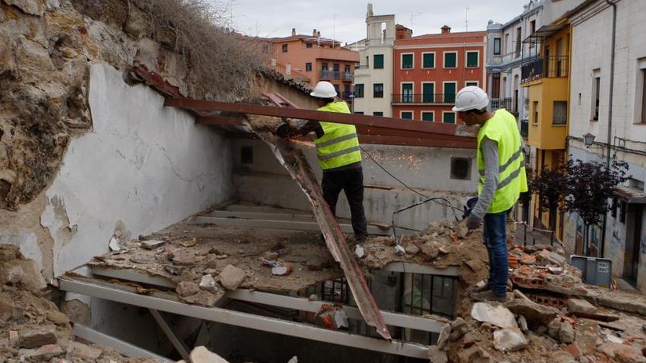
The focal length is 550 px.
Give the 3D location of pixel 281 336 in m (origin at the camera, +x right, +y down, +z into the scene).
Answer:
(-0.57, 2.14, 7.59)

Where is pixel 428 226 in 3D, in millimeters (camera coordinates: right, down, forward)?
(1150, 486, 5980)

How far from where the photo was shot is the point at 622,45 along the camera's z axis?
623 inches

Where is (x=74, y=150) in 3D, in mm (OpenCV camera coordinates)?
(-2202, -271, 4868)

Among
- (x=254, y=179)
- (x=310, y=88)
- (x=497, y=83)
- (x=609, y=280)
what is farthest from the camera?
(x=497, y=83)

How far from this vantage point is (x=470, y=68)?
39962mm

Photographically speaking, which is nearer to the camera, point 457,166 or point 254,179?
point 457,166

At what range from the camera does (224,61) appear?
26.5 ft

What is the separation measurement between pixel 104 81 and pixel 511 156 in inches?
148

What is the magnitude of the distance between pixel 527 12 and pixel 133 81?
26.1m

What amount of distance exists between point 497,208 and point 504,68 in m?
30.6

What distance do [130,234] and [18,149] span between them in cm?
167

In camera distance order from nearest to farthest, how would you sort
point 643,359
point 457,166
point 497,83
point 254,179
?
point 643,359 → point 457,166 → point 254,179 → point 497,83

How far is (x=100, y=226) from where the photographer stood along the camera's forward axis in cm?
531

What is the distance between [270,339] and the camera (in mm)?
7551

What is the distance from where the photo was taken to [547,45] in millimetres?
24005

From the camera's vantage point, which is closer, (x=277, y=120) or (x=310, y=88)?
(x=277, y=120)

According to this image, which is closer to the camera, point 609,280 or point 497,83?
point 609,280

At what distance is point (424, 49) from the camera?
4045 cm

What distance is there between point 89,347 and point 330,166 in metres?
2.95

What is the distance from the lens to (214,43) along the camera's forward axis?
7488 millimetres

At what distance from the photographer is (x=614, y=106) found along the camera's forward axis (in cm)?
1634

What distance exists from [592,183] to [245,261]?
39.8 ft
